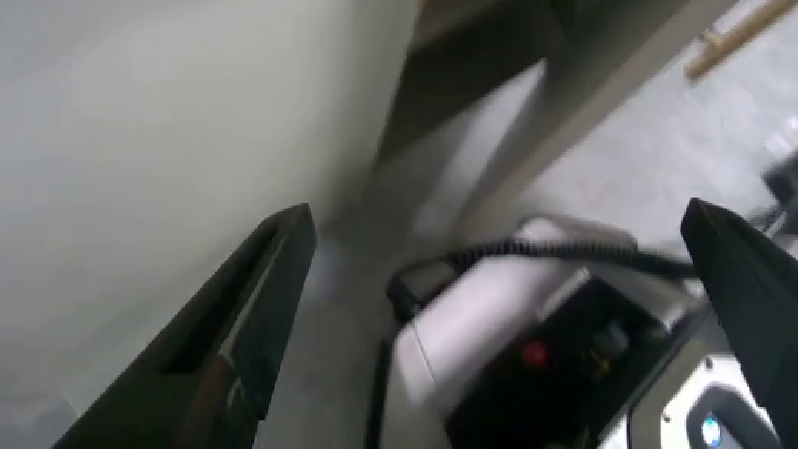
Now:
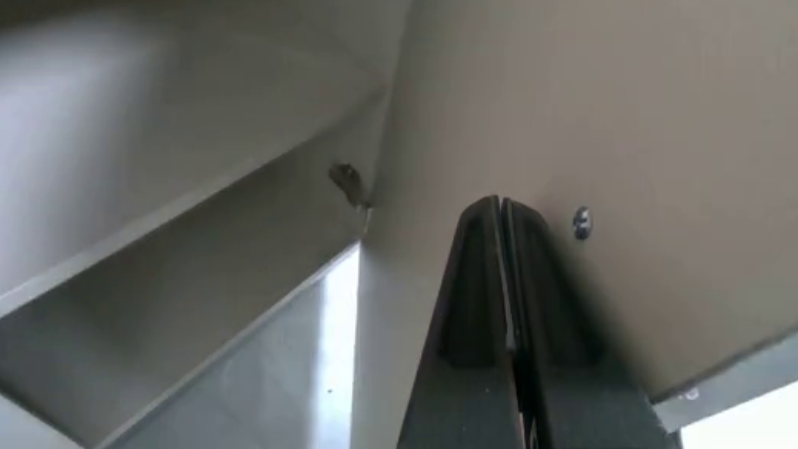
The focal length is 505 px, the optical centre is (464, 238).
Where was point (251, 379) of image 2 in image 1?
[457, 162]
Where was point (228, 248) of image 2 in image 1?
[465, 46]
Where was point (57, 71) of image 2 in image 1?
out of view
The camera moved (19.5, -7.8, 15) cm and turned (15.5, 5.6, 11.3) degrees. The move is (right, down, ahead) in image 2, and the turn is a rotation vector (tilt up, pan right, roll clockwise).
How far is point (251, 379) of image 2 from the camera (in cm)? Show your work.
Match in image 1: (457, 162)
Lens distortion: small
Without the rotation = (457, 162) rotated by (-15.5, -5.6, -11.3) degrees = (406, 306)
Disparity in x = 406 − 251 = 155 px
Pixels from centre = 406 − 464 = -58 px
Depth = (focal length × move right − pixels from centre × move ahead) ÷ disparity = (505 × 19.5 − (-58) × 15) ÷ 155 = (9847.5 − (-870)) ÷ 155 = 10717.5 ÷ 155 = 69.1 cm
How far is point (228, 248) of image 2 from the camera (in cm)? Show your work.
Match in image 1: (465, 46)
Lens distortion: small
Without the rotation = (465, 46) rotated by (-15.5, -5.6, -11.3) degrees = (394, 197)
Disparity in x = 394 − 228 = 166 px
Pixels from centre = 394 − 464 = -70 px
Depth = (focal length × move right − pixels from centre × move ahead) ÷ disparity = (505 × 19.5 − (-70) × 15) ÷ 166 = (9847.5 − (-1050)) ÷ 166 = 10897.5 ÷ 166 = 65.6 cm
